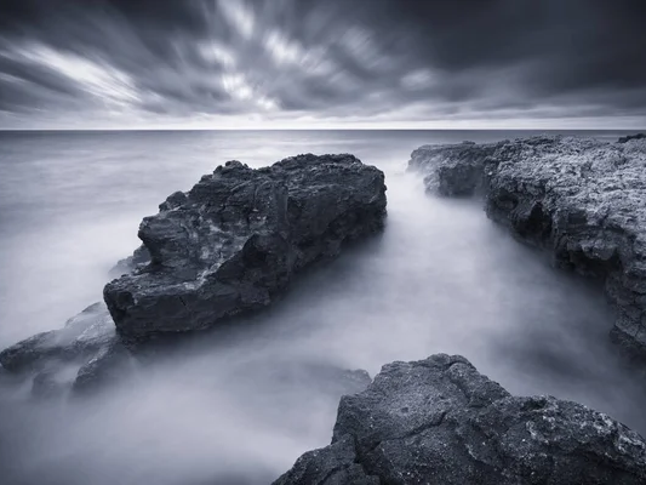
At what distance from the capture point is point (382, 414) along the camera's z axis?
454 cm

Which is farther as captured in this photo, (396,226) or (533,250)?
(396,226)

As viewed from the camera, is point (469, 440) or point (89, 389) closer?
point (469, 440)

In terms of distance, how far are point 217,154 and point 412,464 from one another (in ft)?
219

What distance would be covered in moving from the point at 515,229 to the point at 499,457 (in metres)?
9.71

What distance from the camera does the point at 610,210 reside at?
26.4ft

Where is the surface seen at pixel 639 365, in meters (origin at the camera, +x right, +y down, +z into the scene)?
(7.05, 2.74, 6.98)

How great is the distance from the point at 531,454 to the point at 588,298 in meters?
7.74

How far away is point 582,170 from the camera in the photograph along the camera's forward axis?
10075 millimetres

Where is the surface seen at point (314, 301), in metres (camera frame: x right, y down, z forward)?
(-0.28, 1.99, 11.05)

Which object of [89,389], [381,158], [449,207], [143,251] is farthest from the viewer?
[381,158]

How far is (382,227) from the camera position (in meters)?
14.4

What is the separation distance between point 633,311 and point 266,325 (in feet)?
30.6

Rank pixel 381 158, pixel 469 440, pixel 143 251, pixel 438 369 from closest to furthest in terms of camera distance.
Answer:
pixel 469 440, pixel 438 369, pixel 143 251, pixel 381 158

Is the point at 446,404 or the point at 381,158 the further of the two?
the point at 381,158

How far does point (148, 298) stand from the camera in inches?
323

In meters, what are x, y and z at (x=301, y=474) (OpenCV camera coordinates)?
(-0.25, 2.70, 3.80)

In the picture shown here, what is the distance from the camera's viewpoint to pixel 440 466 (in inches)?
148

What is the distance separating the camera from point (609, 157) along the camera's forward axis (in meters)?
10.5

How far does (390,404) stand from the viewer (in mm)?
4700

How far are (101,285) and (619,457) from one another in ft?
54.7

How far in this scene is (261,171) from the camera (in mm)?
11413

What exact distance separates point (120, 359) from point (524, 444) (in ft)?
30.3
